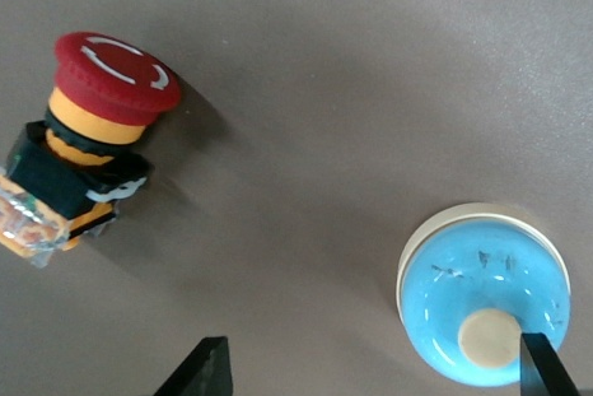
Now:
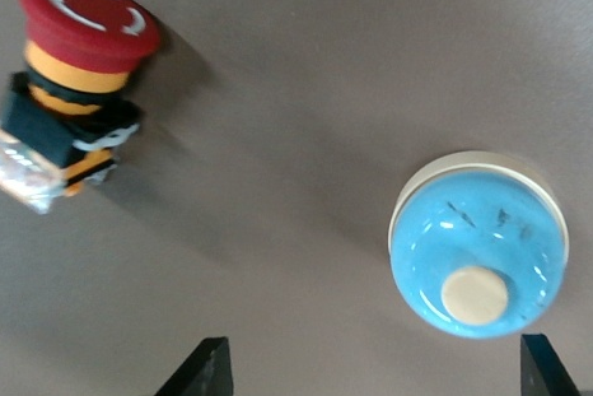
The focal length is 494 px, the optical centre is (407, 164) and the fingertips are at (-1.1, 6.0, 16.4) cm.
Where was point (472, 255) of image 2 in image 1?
[484, 298]
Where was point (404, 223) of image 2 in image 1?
[414, 272]
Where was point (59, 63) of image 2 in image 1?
[83, 112]
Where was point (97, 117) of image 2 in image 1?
[109, 169]
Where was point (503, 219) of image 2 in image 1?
[510, 263]
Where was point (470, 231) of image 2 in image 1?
[480, 275]
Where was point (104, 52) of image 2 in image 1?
[129, 104]
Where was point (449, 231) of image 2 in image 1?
[461, 277]
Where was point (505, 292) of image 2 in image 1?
[518, 331]
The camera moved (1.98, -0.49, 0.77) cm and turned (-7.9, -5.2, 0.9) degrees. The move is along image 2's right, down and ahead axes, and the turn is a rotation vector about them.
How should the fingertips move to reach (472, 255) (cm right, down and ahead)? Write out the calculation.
In image 1: (484, 298)
Lens distortion: small
Without the rotation = (484, 298) rotated by (7.9, 5.2, -0.9) degrees = (530, 227)
Shift in x = 530 - 472 = 58 px
Pixels from centre = 530 - 407 = 123 px
Depth = (focal length * move right - pixels from centre * move ahead) / shift = (494 * 1.98 - 123 * 0.77) / 58 = (978.12 - 94.71) / 58 = 883.41 / 58 = 15.2 cm
Right of the camera = (x - centre x) * depth / focal length = (472 - 407) * 15.2 / 494 = 2.0 cm
Down from the camera = (y - centre y) * depth / focal length = (255 - 164) * 15.2 / 494 = 2.8 cm
From the fingertips = (right, down, depth) - fingertips = (2.0, 2.8, 15.2) - (-1.1, 6.0, 16.4) = (3.1, -3.2, -1.2) cm
Between the fingers? no
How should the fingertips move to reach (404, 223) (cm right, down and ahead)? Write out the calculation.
In image 1: (414, 272)
Lens distortion: small
Without the rotation = (414, 272) rotated by (7.9, 5.2, -0.9) degrees = (460, 202)
Shift in x = 460 - 404 = 56 px
Pixels from centre = 460 - 407 = 53 px
Depth = (focal length * move right - pixels from centre * move ahead) / shift = (494 * 1.98 - 53 * 0.77) / 56 = (978.12 - 40.81) / 56 = 937.31 / 56 = 16.7 cm
Right of the camera = (x - centre x) * depth / focal length = (404 - 407) * 16.7 / 494 = -0.1 cm
Down from the camera = (y - centre y) * depth / focal length = (223 - 164) * 16.7 / 494 = 2.0 cm
From the fingertips = (right, down, depth) - fingertips = (-0.1, 2.0, 16.7) - (-1.1, 6.0, 16.4) = (1.0, -4.0, 0.3) cm
Between the fingers? no
